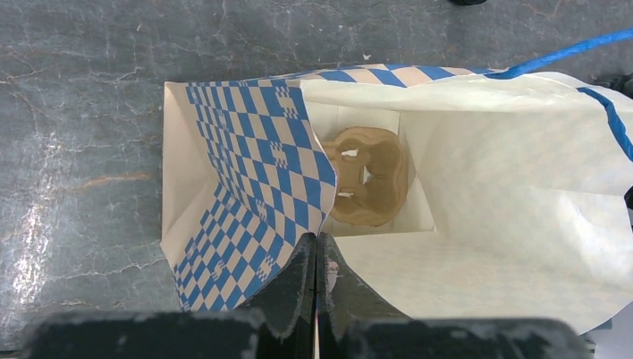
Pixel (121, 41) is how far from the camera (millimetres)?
About 347 mm.

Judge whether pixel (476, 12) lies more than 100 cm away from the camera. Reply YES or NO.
NO

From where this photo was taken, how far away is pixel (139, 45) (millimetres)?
353 mm, roughly.

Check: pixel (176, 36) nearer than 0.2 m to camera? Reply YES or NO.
NO

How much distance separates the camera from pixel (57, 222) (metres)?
Close to 0.332 m.

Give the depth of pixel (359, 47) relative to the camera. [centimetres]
Pixel (359, 47) sits about 45.7 cm away.

